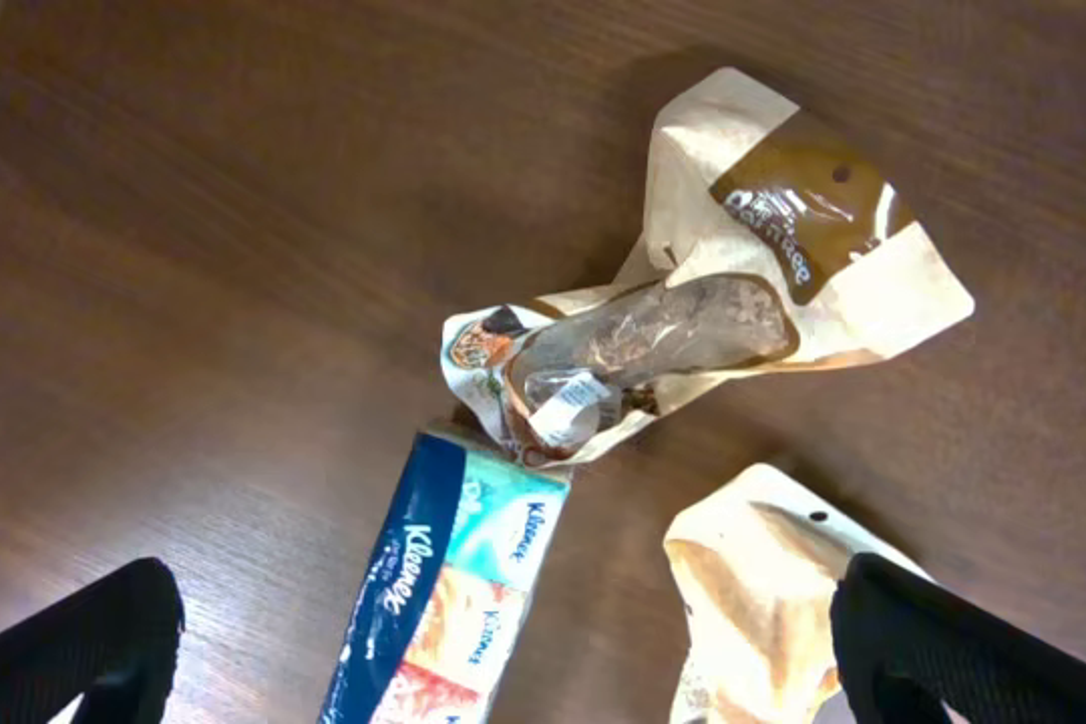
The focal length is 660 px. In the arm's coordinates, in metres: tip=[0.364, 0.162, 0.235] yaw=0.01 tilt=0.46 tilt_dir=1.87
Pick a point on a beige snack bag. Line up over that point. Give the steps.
Beige snack bag: pixel (787, 278)
Going straight down, the gripper lands at: (585, 431)
Error right in the picture ≈ 0.087 m
Error up in the picture ≈ 0.068 m
Picture right, in the arm's axes = (cos(yaw), sin(yaw)) = (cos(0.01), sin(0.01)) = (1.000, 0.010)
Picture up, in the arm's axes = (-sin(yaw), cos(yaw)) = (-0.010, 1.000)
Move = error right * picture right + error up * picture up = 0.087 * (1.000, 0.010) + 0.068 * (-0.010, 1.000) = (0.086, 0.069) m
Goal = tip + move = (0.364, 0.162) + (0.086, 0.069) = (0.450, 0.231) m
Length of the move = sqrt(0.086^2 + 0.069^2) = 0.110 m
Lined up to begin with (within 0.02 m)? 0.110 >= 0.02, so no
